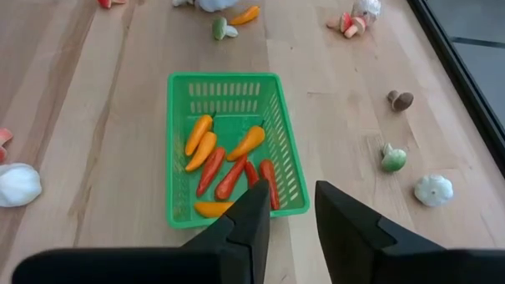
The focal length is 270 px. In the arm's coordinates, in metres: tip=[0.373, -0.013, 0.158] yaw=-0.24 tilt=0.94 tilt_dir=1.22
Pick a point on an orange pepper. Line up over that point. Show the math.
Orange pepper: pixel (246, 15)
Going straight down, the gripper lands at: (254, 263)
Offset right in the picture ≈ -0.025 m
Offset up in the picture ≈ 0.338 m
Picture right, in the arm's axes = (cos(yaw), sin(yaw)) = (cos(-0.24), sin(-0.24)) = (0.971, -0.238)
Picture up, in the arm's axes = (-sin(yaw), cos(yaw)) = (0.238, 0.971)
Move = offset right × picture right + offset up × picture up = -0.025 × (0.971, -0.238) + 0.338 × (0.238, 0.971) = (0.056, 0.334) m
Goal = tip + move = (0.373, -0.013) + (0.056, 0.334) = (0.429, 0.321) m
Distance to move = √(0.056² + 0.334²) = 0.339 m
Lined up to begin with (within 0.02 m)? 0.339 ≥ 0.02, so no
